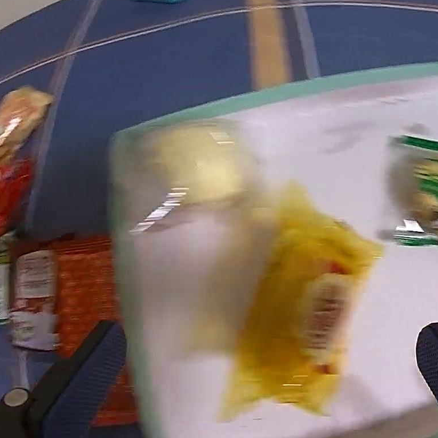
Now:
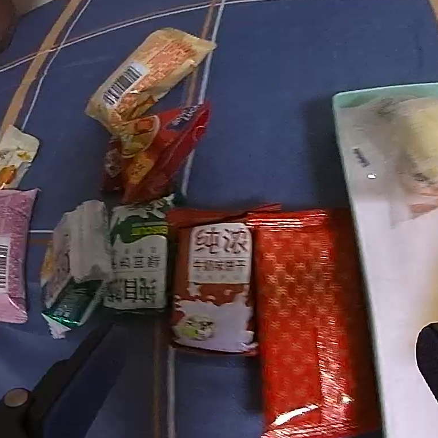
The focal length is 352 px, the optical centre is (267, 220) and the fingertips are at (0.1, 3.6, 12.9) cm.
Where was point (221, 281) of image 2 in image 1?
[37, 296]
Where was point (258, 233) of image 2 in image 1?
[56, 257]
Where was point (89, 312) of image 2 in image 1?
out of view
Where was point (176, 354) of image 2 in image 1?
[21, 352]
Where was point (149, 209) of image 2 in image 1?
out of view
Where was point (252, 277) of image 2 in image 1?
[56, 291]
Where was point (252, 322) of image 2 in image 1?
[57, 326]
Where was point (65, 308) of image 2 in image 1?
out of view
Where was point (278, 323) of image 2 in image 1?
[71, 327]
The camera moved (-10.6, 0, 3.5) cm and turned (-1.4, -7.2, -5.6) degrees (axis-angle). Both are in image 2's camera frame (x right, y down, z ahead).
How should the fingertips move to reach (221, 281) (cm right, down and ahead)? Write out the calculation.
Match in image 1: (37, 296)
Lens distortion: too large to triangulate
Estimated depth ≈ 17.2 cm
Right of the camera = (x - centre x) · depth / focal length = (221 - 267) · 17.2 / 352 = -2.2 cm
Down from the camera = (y - centre y) · depth / focal length = (281 - 220) · 17.2 / 352 = 3.0 cm
Offset = (right, down, depth) - fingertips = (-2.2, 3.0, 17.2) - (0.1, 3.6, 12.9) = (-2.3, -0.6, 4.3) cm
Between the fingers? no
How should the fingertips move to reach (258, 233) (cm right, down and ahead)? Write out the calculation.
Match in image 1: (56, 257)
Lens distortion: too large to triangulate
Estimated depth ≈ 17.9 cm
Right of the camera = (x - centre x) · depth / focal length = (258 - 267) · 17.9 / 352 = -0.5 cm
Down from the camera = (y - centre y) · depth / focal length = (233 - 220) · 17.9 / 352 = 0.7 cm
Offset = (right, down, depth) - fingertips = (-0.5, 0.7, 17.9) - (0.1, 3.6, 12.9) = (-0.6, -2.9, 5.0) cm
Between the fingers? no
